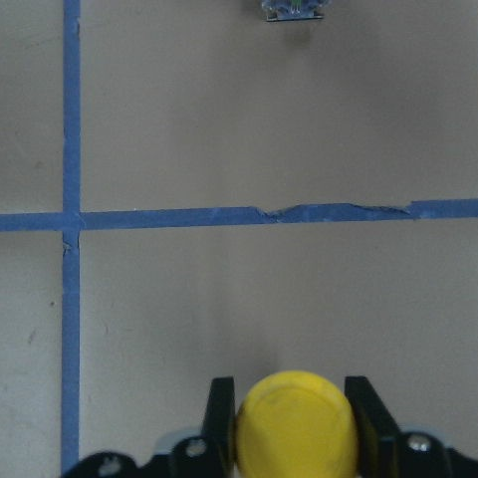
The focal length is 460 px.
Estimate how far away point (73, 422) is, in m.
0.250
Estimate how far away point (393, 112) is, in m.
0.250
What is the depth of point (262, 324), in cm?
24.7
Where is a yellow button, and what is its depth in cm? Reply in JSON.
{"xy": [295, 420], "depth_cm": 13.9}
